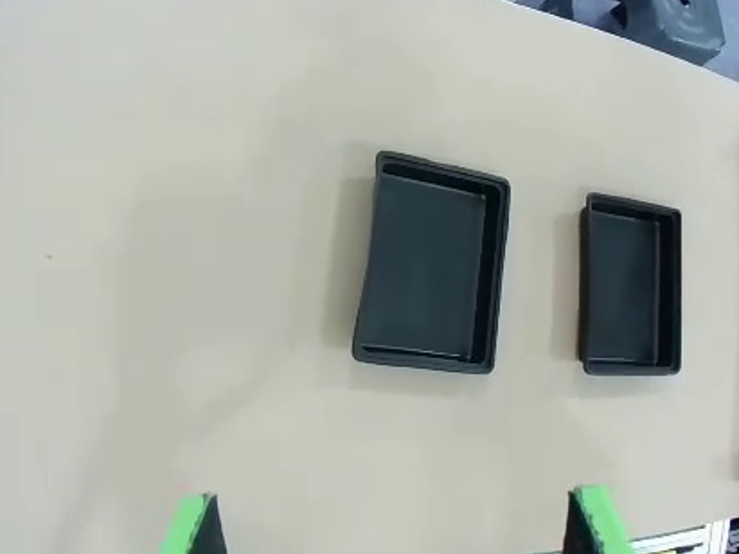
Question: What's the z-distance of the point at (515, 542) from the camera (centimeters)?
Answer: I'd say 62 cm.

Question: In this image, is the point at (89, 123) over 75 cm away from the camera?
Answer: no

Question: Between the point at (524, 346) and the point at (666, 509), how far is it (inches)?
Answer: ~12 in

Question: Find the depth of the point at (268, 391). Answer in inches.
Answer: Close to 22 in.

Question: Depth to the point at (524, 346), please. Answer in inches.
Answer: Depth: 25 in.

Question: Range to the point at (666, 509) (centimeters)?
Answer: 69 cm.

